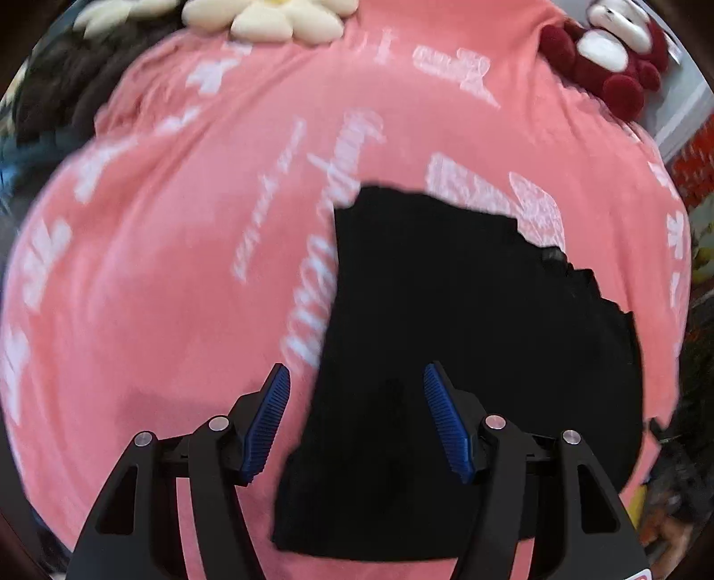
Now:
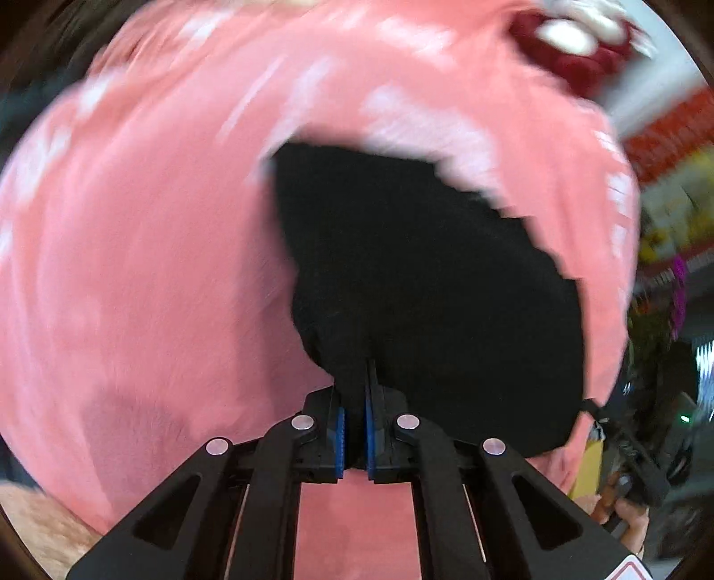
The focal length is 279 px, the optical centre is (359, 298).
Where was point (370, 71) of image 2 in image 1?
[431, 133]
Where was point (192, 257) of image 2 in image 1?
hidden
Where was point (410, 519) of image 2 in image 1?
out of view
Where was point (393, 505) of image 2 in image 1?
out of view
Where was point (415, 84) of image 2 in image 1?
[480, 143]
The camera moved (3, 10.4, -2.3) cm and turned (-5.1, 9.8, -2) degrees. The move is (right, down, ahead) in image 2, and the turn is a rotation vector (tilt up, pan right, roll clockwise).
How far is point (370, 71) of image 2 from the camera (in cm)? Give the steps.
Same point in image 1: (431, 133)
Lens distortion: too large to triangulate
Depth by eye ≈ 29.9 cm
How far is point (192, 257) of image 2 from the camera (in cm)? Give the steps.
Same point in image 1: hidden, so can't triangulate
Depth by eye ≈ 15.5 cm
